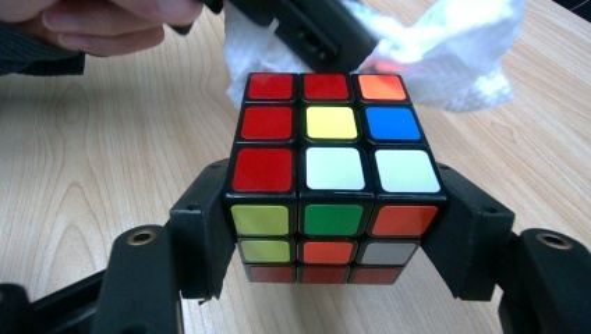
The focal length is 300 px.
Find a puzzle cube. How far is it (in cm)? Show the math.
Pixel: (332, 173)
Edges: (227, 177), (439, 179)
Size in pixels = sqrt((439 - 227)^2 + (179 - 177)^2) = 212 px
Real size ≈ 4.8 cm
Depth = focal length * real size / size in pixels = 300 * 4.8 / 212 = 6.8 cm
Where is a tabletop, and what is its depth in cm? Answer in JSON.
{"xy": [85, 173], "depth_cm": 18.5}
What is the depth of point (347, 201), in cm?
6.6
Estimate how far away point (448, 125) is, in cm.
21.6
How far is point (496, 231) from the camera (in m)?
0.061
